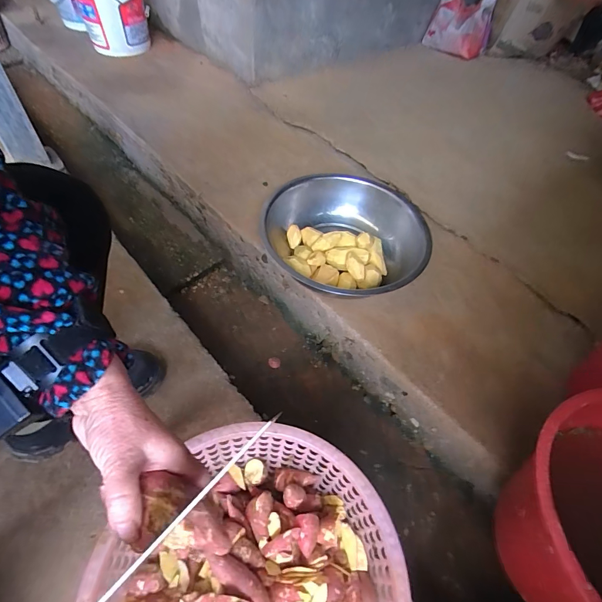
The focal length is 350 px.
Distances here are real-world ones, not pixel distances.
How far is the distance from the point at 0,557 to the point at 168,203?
0.892 metres

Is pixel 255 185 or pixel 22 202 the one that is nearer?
pixel 22 202

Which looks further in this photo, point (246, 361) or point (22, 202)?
point (246, 361)

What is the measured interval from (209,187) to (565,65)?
2345 millimetres

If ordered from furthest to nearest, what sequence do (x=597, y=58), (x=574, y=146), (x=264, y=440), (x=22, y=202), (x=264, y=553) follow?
(x=597, y=58) → (x=574, y=146) → (x=264, y=440) → (x=264, y=553) → (x=22, y=202)

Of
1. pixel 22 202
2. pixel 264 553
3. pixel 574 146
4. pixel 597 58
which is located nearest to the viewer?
pixel 22 202

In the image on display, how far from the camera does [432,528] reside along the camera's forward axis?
674 mm

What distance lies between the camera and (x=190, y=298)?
37.27 inches

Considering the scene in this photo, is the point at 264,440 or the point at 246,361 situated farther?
the point at 246,361

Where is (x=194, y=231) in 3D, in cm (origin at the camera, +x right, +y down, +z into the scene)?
(-31.9, -20.8, 105.5)

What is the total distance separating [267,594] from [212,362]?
0.383 metres

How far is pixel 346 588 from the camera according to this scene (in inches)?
18.17

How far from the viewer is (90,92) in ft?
3.915

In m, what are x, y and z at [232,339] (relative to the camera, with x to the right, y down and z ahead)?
(-0.173, 0.096, 0.880)

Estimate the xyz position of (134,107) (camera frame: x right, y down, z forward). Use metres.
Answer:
(-0.550, -0.641, 1.167)

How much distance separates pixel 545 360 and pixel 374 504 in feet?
1.711

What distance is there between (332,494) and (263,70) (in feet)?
4.464

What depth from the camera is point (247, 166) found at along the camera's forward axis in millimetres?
1030

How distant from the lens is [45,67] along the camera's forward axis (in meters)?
1.378

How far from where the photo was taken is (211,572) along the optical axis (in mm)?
439

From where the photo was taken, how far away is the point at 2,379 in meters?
0.258

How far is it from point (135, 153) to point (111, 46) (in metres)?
0.537

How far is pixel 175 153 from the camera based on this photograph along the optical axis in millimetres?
1018
